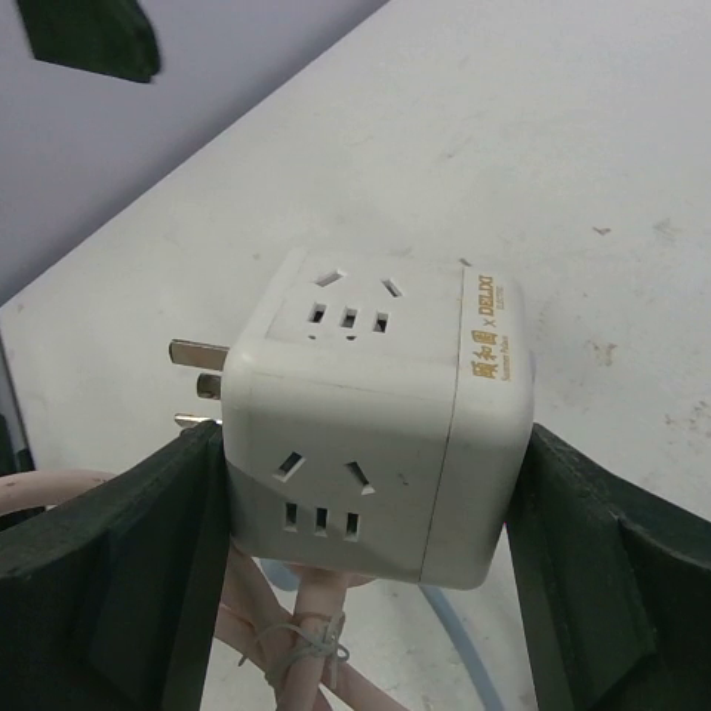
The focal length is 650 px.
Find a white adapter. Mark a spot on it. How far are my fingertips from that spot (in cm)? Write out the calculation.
Where the fingertips would meet: at (367, 433), depth ≈ 14.9 cm
White adapter: at (374, 388), depth ≈ 11.1 cm
Ahead = object depth - fingertip depth = 11.1 - 14.9 = -3.8 cm
Right of the fingertips ≈ 0.2 cm
Down from the fingertips ≈ -1.2 cm
Straight-line distance = sqrt(ahead^2 + right^2 + down^2) = sqrt((-3.8)^2 + 0.2^2 + (-1.2)^2) = 4.0 cm
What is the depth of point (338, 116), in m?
0.634
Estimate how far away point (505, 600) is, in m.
0.311
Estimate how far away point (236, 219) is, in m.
0.596
